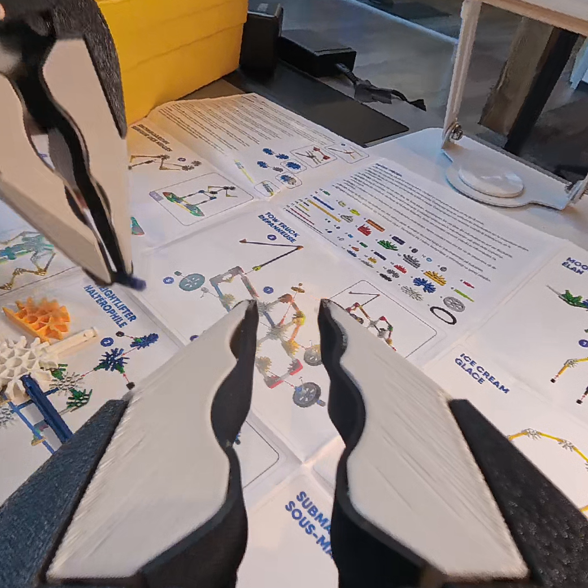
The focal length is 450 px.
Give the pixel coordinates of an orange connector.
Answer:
[40, 318]

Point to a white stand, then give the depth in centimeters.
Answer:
[509, 174], 46.6 centimeters

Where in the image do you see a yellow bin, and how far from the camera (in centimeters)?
[175,4], 45.2 centimeters

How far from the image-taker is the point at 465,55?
0.442 m

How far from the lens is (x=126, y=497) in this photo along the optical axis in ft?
0.228

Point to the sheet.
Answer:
[486,397]

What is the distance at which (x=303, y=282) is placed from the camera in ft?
1.037

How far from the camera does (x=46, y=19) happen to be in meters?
0.208

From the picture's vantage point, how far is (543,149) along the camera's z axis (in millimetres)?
2395

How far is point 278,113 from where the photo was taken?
524 mm

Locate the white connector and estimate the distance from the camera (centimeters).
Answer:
[17, 358], 23.3 centimeters

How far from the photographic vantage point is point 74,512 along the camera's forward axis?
2.63 inches

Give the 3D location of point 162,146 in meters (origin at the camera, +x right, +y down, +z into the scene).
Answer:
(-0.118, -0.129, 0.433)

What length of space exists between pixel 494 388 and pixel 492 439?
7.86 inches

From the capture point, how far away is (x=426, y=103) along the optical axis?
2692mm

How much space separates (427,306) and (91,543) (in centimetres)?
27.9

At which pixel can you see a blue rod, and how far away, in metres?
(46, 412), 0.213 metres

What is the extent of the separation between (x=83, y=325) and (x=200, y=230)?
11.8 centimetres

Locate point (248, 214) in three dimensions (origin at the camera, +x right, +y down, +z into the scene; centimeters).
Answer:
(-3.5, -5.8, 37.0)
